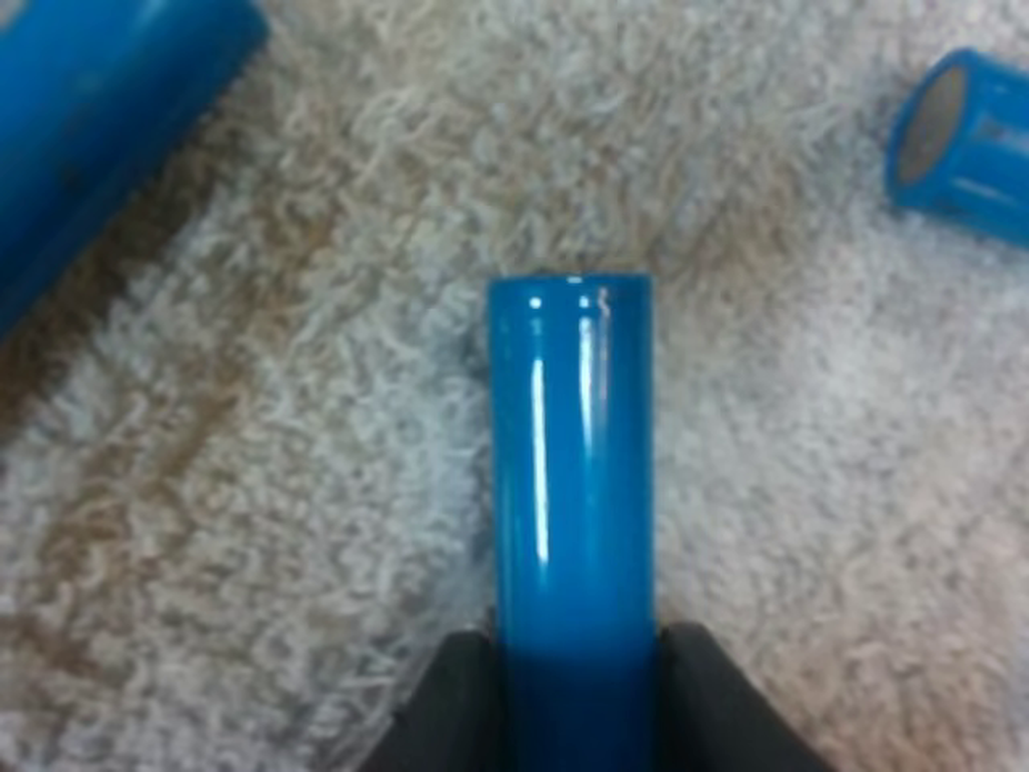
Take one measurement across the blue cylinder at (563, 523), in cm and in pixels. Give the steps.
Physical size ~ 1.5 cm
Opposite edges: (496, 525), (652, 522)
Size in pixels = sqrt((652 - 496)**2 + (525 - 522)**2) = 156 px
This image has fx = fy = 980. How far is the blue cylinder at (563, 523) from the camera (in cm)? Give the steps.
Distance from the camera = focal length * physical size / size in pixels = 980 * 1.5 / 156 = 9.4 cm
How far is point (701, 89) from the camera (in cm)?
11.4
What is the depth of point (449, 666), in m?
0.086
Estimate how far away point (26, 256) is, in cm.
9.6
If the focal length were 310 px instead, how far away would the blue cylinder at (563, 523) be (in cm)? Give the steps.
Distance from the camera = focal length * physical size / size in pixels = 310 * 1.5 / 156 = 3.0 cm
